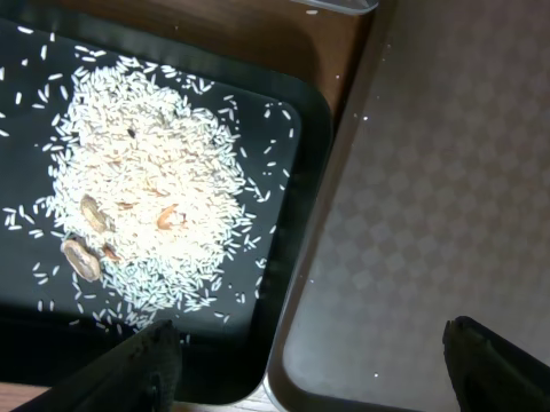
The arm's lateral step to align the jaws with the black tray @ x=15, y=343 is 0.167 m left.
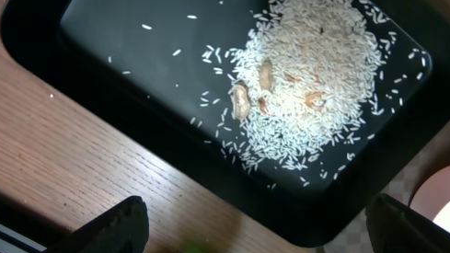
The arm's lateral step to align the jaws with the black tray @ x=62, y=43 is 0.144 m left.
